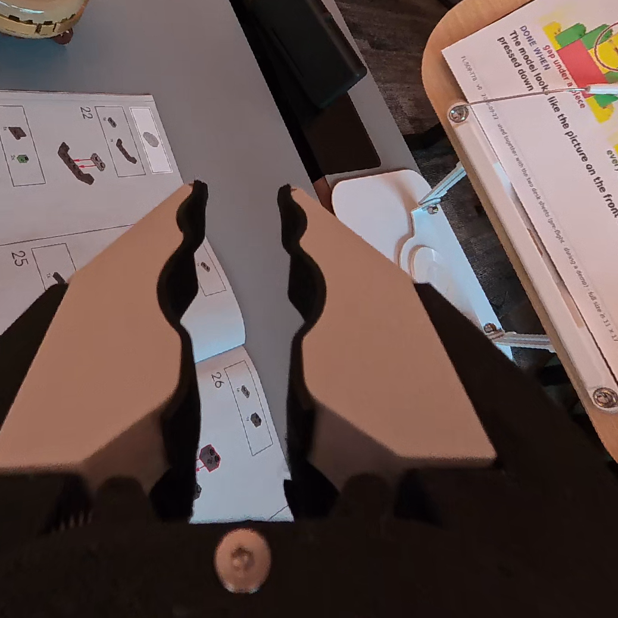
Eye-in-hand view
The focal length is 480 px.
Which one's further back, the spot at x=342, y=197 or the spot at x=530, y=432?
The spot at x=342, y=197.
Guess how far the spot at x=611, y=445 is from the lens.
Approx. 33.1 cm.
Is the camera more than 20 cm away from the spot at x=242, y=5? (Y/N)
Y.
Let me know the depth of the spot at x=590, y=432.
Approx. 187.4 cm.
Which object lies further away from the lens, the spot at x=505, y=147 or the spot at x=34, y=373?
The spot at x=505, y=147.
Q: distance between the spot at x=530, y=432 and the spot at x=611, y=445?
Approx. 30.0 cm.
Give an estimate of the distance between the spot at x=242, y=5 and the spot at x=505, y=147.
Approx. 30.3 cm.
